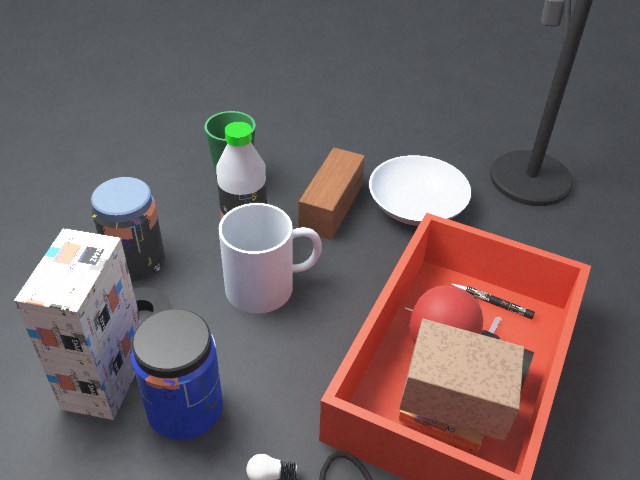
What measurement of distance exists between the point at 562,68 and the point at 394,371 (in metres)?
0.442

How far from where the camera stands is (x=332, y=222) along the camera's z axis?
911mm

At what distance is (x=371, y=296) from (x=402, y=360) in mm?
102

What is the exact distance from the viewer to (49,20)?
134.3cm

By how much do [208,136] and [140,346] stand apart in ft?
1.181

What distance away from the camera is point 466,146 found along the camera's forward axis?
3.572ft

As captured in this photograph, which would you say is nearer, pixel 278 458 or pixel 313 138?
pixel 278 458

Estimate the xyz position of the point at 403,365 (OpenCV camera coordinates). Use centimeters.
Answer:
(9.4, 14.1, 78.9)

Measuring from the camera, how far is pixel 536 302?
86.0 cm

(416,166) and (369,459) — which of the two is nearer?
(369,459)

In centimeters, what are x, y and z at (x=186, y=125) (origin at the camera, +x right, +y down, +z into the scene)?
(-21.1, -18.1, 111.1)

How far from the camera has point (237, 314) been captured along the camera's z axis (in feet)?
2.754

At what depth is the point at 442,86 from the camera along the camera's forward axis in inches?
47.64

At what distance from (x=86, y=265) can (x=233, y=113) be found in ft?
1.244

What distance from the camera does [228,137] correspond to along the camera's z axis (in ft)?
2.609

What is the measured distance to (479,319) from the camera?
75.4 centimetres

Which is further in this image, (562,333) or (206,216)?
(206,216)
